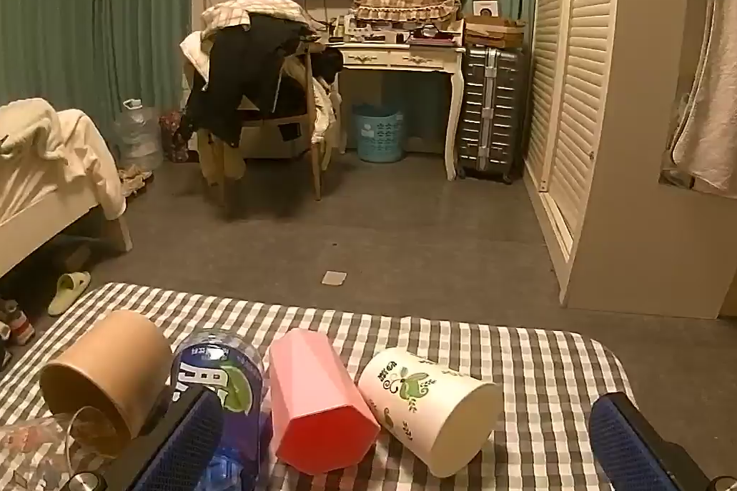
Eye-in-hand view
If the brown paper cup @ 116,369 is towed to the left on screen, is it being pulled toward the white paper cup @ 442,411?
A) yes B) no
B

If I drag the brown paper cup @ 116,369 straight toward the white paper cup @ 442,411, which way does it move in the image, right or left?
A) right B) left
A

